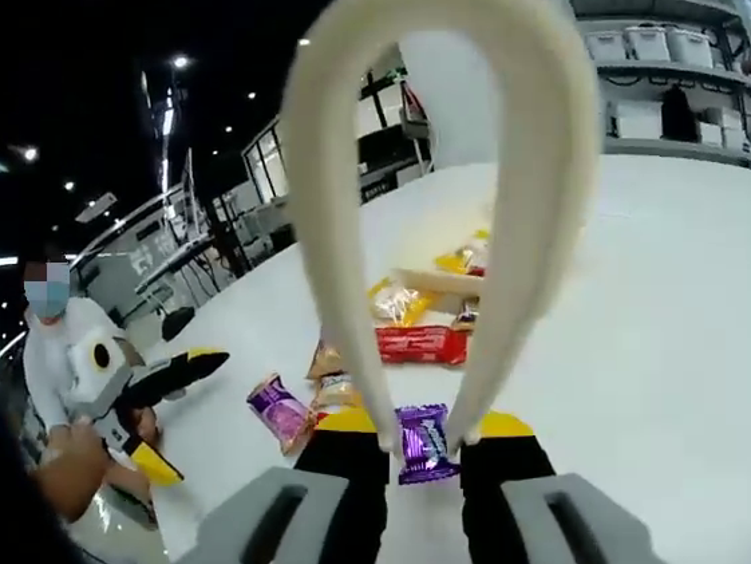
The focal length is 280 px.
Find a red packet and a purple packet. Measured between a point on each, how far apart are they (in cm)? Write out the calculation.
Red packet: pixel (438, 344), depth ≈ 19.4 cm
Purple packet: pixel (289, 421), depth ≈ 15.7 cm
Difference in the image plane ≈ 11.1 cm
Depth difference = 19.4 - 15.7 = 3.7 cm
Distance = sqrt(difference in the image plane^2 + depth difference^2) = sqrt(11.1^2 + 3.7^2) = 11.7 cm
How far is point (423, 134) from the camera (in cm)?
240.1
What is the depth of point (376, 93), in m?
3.165
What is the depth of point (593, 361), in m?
0.151
